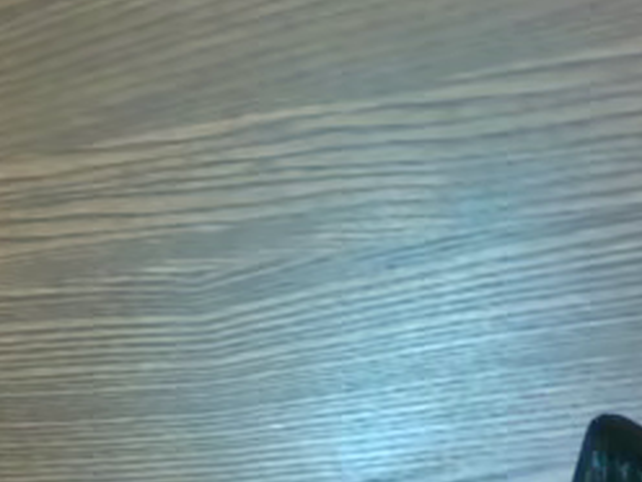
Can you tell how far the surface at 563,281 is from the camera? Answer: roughly 13.8 inches
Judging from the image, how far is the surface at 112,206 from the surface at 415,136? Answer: roughly 5.6 inches
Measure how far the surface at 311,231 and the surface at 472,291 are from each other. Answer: roughly 2.7 inches
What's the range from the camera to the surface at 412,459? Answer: roughly 13.4 inches
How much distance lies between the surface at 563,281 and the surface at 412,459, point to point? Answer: roughly 3.6 inches
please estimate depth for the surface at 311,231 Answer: roughly 14.7 inches
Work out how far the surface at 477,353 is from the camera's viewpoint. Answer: roughly 13.7 inches
